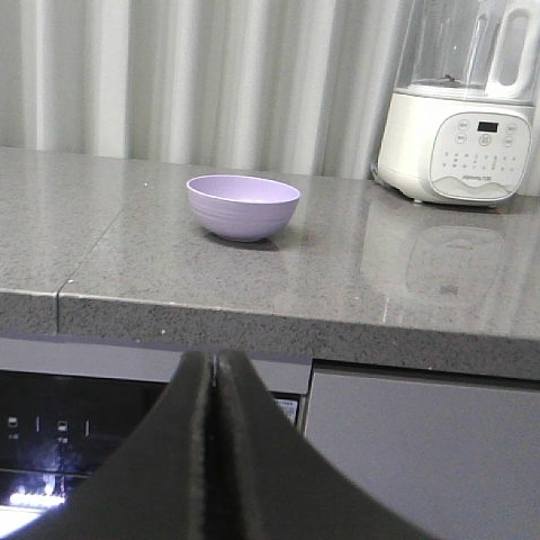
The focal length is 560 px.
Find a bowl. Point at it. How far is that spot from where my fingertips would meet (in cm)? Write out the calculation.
Where the fingertips would meet: pixel (216, 393), depth ~ 12.0 cm
Bowl: pixel (243, 208), depth ~ 59.7 cm
Forward = object depth - fingertip depth = 59.7 - 12.0 = 47.7 cm
Right of the fingertips ~ 2.9 cm
Down from the fingertips ~ -7.8 cm
Total distance = sqrt(forward**2 + right**2 + down**2) = sqrt(47.7**2 + 2.9**2 + (-7.8)**2) = 48.4 cm
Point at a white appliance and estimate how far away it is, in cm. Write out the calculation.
Position in the image: (458, 129)
Edges: (395, 85), (532, 108)
Size in the image = sqrt((532 - 395)**2 + (108 - 85)**2) = 139 px
Physical size ~ 21.4 cm
Distance from the camera = focal length * physical size / size in the image = 560 * 21.4 / 139 = 86.2 cm
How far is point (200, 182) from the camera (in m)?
0.689
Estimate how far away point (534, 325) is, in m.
0.499
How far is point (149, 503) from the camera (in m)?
0.065
